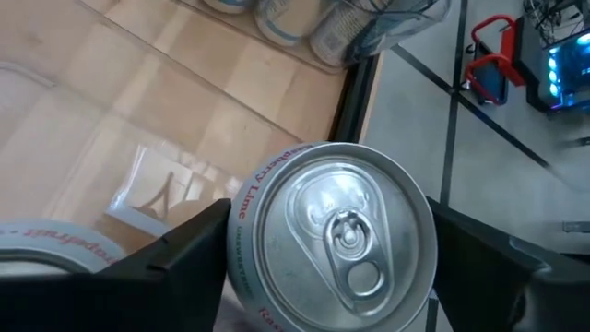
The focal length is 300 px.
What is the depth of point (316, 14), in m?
0.230
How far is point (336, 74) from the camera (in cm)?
28.8
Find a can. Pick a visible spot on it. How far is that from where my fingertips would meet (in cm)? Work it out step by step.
Where the fingertips would meet: at (322, 218), depth: about 10.9 cm
Can: at (333, 233), depth: about 8.7 cm
Forward = object depth - fingertip depth = 8.7 - 10.9 = -2.2 cm
Right of the fingertips: about 0.1 cm
Down from the fingertips: about 0.1 cm
Straight-line distance = sqrt(forward^2 + right^2 + down^2) = sqrt((-2.2)^2 + 0.1^2 + 0.1^2) = 2.2 cm
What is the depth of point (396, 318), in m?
0.085
